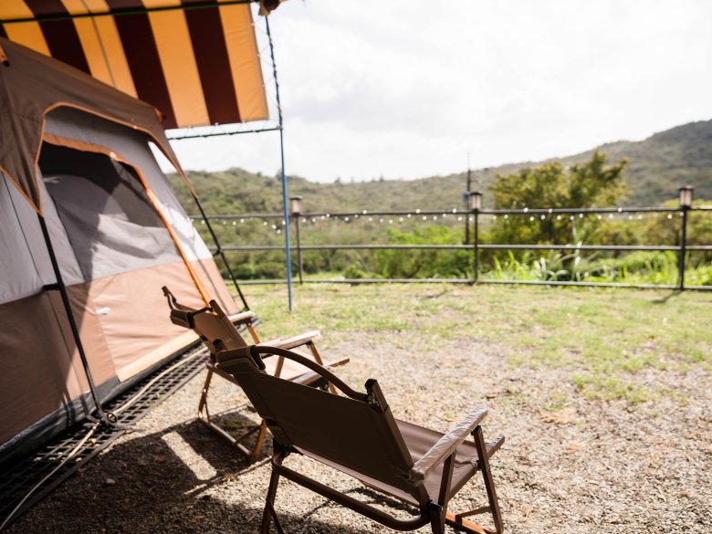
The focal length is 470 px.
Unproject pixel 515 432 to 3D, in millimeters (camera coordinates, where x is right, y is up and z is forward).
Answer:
(876, -904, 2505)

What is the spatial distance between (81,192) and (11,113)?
37.2 inches

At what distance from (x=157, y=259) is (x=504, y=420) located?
2894 millimetres

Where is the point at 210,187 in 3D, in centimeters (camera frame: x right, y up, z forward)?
(-693, 381, 2269)

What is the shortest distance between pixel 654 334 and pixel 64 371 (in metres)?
4.41

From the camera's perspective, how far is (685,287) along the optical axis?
554 cm

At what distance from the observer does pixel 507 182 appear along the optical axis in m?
14.1

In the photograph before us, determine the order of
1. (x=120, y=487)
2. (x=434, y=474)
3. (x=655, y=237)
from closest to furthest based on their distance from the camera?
(x=434, y=474), (x=120, y=487), (x=655, y=237)

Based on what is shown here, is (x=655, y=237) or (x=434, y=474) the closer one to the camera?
(x=434, y=474)

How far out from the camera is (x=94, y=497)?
210 centimetres

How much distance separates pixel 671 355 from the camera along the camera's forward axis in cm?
344

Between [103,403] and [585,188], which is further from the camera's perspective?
[585,188]

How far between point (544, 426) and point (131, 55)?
5.27m

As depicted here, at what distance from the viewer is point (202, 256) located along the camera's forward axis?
4.39 m

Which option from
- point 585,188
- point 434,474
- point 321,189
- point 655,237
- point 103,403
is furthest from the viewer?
point 321,189

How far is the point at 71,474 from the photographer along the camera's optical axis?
226 centimetres

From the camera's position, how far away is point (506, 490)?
201 centimetres

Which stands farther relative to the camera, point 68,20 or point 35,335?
point 68,20

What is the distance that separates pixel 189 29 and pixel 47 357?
355 centimetres

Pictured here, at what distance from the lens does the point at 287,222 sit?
16.6 feet

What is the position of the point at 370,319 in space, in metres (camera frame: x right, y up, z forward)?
(0.16, -0.55, 4.82)

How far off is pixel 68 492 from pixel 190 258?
2.26 m

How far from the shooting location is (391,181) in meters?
31.2
